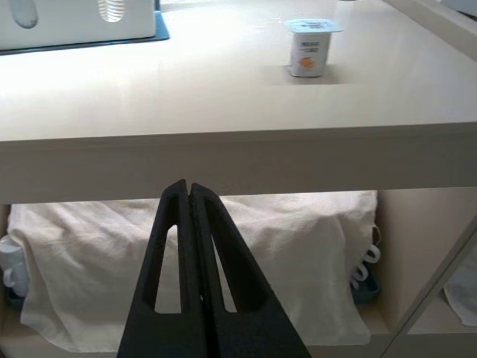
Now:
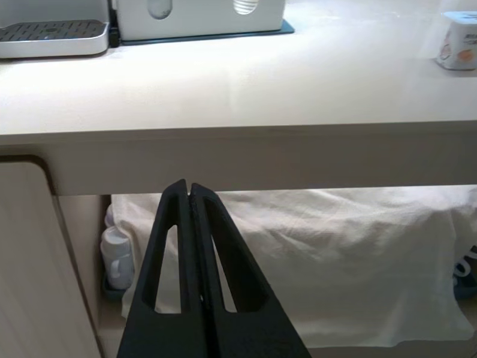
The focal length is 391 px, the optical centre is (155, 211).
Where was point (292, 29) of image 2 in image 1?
[168, 36]
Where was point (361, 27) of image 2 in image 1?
[237, 33]
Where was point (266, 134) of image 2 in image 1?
[85, 145]
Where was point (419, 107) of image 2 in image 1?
[244, 116]
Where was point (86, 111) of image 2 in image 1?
out of view
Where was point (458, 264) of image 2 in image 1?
[356, 268]
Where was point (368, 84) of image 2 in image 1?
[209, 92]
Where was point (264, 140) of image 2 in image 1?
[86, 151]
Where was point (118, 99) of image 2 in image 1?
out of view
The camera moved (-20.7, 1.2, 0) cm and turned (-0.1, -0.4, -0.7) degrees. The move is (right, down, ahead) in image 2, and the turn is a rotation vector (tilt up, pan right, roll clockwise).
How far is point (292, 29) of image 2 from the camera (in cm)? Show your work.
Same point in image 1: (168, 36)
Lens distortion: small
With the camera's turn undone = (168, 36) rotated by (0.1, 0.4, 0.7) degrees = (173, 35)
Shift in x = 173 − 292 = -119 px
Pixels from centre = 173 − 155 = 18 px
Depth = (focal length × move right − pixels from centre × move ahead) / shift = (391 × (-20.7) − 18 × 0) / (-119) = (-8093.7 − 0) / (-119) = -8093.7 / (-119) = 68.0 cm
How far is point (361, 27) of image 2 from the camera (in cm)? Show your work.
Same point in image 1: (237, 33)
Lens distortion: small
With the camera's turn undone = (237, 33) rotated by (0.1, 0.4, 0.7) degrees = (242, 33)
Shift in x = 242 − 361 = -119 px
Pixels from centre = 242 − 155 = 87 px
Depth = (focal length × move right − pixels from centre × move ahead) / shift = (391 × (-20.7) − 87 × 0) / (-119) = (-8093.7 − 0) / (-119) = -8093.7 / (-119) = 68.0 cm
